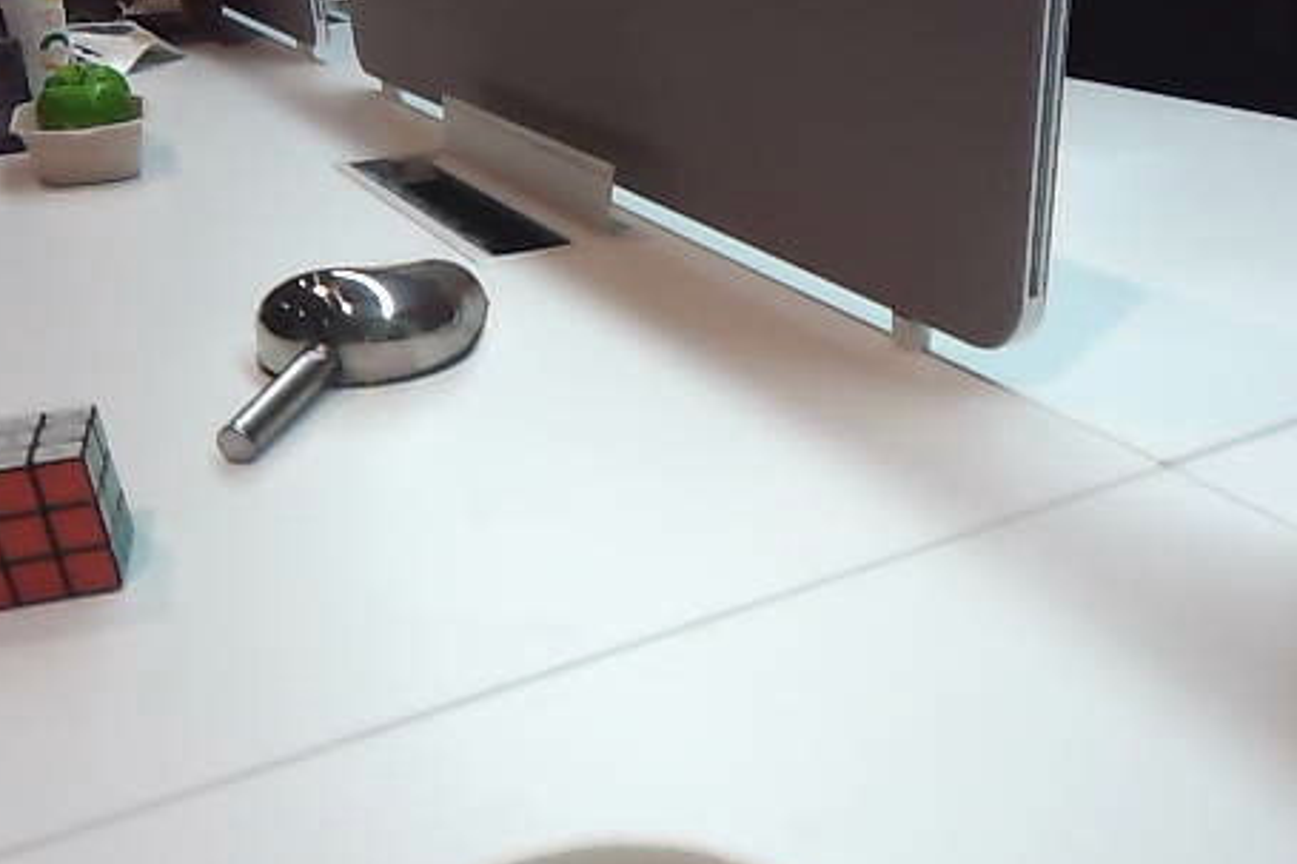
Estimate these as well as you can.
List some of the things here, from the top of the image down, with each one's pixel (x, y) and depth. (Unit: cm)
- green bell pepper: [81, 95], 117.7 cm
- beige bowl: [101, 152], 114.8 cm
- metal scoop: [317, 329], 71.4 cm

